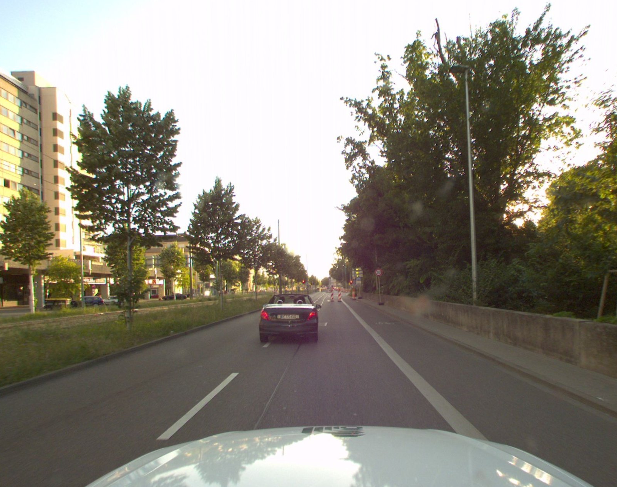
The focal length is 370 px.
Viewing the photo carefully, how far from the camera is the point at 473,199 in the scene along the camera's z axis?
13.3m

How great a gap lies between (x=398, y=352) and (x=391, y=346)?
89cm

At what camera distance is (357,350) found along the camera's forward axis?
882cm

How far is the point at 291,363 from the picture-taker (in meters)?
7.44

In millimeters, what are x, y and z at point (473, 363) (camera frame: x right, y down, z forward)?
(3276, 2346, 7016)

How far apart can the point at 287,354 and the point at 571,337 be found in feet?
18.6

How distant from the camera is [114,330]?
35.6ft

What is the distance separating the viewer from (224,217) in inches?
837

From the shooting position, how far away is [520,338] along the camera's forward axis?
7.92 m

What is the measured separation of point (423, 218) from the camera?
21.9 m

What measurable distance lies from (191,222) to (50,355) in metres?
14.2

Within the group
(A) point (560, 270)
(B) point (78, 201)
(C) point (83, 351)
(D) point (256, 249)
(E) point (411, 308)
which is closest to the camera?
(C) point (83, 351)

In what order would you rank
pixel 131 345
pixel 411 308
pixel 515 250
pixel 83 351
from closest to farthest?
1. pixel 83 351
2. pixel 131 345
3. pixel 515 250
4. pixel 411 308

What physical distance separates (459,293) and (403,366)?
7.64m

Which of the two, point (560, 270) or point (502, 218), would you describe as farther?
point (502, 218)

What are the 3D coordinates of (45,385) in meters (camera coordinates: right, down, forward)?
(-4.20, 2.27, 6.00)

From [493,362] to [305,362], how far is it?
3755 mm

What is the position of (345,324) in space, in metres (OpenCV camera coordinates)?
(1.56, 3.36, 15.13)

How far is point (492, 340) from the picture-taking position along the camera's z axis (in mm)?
9014

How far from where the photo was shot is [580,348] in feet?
19.5

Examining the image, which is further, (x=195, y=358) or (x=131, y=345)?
(x=131, y=345)

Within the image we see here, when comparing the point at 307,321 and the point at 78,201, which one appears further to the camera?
the point at 78,201

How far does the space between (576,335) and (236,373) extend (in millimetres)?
5957
